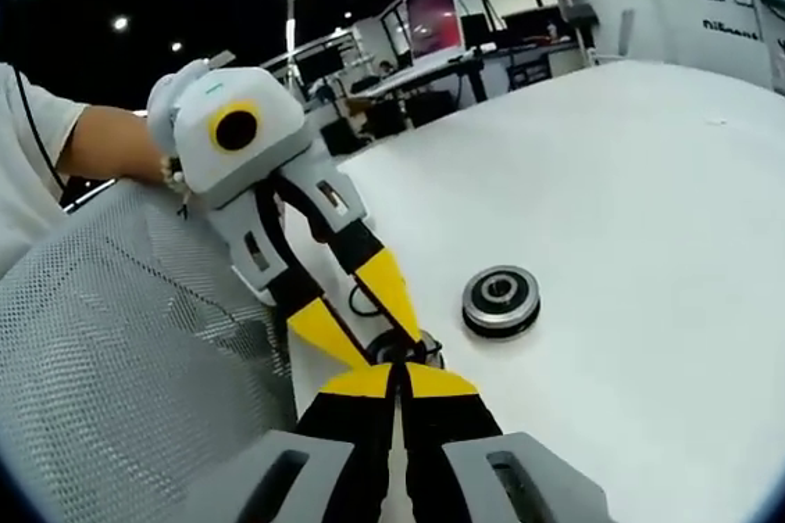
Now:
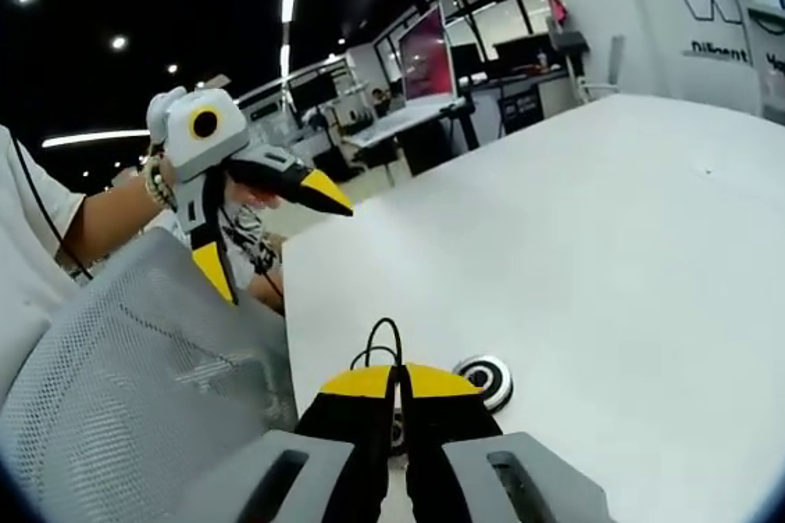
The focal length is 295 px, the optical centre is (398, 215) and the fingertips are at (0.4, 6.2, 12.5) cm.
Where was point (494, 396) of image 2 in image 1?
[518, 309]
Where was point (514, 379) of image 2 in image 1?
[541, 295]
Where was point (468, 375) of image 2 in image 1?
[487, 285]
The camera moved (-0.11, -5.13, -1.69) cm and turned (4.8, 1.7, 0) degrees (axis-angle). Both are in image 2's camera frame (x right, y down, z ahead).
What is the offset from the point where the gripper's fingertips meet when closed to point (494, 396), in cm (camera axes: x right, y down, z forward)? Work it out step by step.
Same point in image 1: (518, 309)
Lens distortion: too large to triangulate
Depth ≈ 14.7 cm
Right of the camera ≈ 5.8 cm
Down from the camera ≈ 11.0 cm
Offset = (right, down, depth) − fingertips = (5.8, 11.0, 14.7) − (0.4, 6.2, 12.5) = (5.4, 4.8, 2.2) cm
Between the fingers? no
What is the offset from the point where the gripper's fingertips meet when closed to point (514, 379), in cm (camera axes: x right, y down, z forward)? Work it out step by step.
Same point in image 1: (541, 295)
Lens distortion: too large to triangulate
Depth ≈ 16.7 cm
Right of the camera ≈ 7.9 cm
Down from the camera ≈ 11.2 cm
Offset = (right, down, depth) − fingertips = (7.9, 11.2, 16.7) − (0.4, 6.2, 12.5) = (7.5, 5.0, 4.2) cm
Between the fingers? no
